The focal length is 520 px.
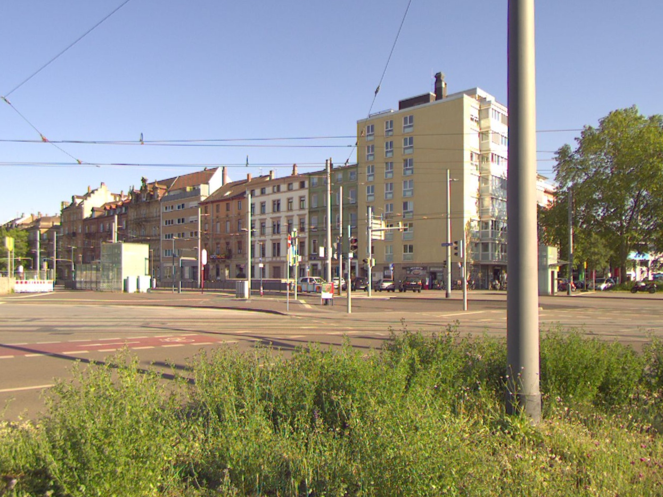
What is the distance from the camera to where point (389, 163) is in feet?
236

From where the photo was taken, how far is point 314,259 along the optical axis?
79.9 meters

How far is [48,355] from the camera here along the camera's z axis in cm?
907

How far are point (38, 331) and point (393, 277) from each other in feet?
199

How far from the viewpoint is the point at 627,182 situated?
61.9m

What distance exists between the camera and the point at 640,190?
6785cm

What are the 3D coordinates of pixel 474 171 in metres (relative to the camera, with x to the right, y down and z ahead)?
(17.87, -9.27, 69.35)

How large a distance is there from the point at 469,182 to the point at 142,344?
62.2 metres

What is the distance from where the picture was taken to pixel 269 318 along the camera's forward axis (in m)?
17.4

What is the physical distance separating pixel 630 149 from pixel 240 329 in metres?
54.6

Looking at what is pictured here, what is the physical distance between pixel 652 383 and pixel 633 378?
0.23m

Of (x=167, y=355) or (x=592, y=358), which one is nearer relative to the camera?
(x=592, y=358)

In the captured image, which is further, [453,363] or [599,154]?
[599,154]

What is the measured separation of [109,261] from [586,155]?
5320 cm

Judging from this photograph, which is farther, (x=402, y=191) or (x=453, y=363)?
(x=402, y=191)

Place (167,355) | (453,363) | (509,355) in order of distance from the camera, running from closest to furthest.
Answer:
(509,355) → (453,363) → (167,355)

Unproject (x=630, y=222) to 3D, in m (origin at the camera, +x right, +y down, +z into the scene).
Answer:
(38.38, -3.11, 73.17)

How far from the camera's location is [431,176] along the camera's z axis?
224ft

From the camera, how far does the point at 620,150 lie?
191 ft

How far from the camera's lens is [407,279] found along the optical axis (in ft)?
189

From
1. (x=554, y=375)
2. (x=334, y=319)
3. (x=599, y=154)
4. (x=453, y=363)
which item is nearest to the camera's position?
(x=453, y=363)

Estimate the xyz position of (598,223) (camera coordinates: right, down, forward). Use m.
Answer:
(35.52, -3.17, 75.41)

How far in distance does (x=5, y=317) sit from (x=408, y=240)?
190 feet
